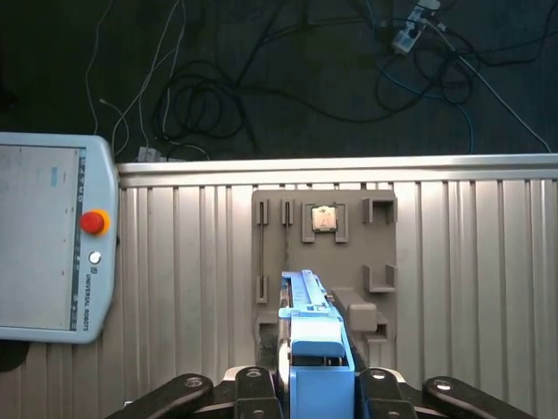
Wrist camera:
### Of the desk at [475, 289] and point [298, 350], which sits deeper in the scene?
desk at [475, 289]

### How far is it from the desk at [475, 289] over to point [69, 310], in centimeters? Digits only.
58.5

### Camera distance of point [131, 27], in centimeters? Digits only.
140.2

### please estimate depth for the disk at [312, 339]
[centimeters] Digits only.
11.4

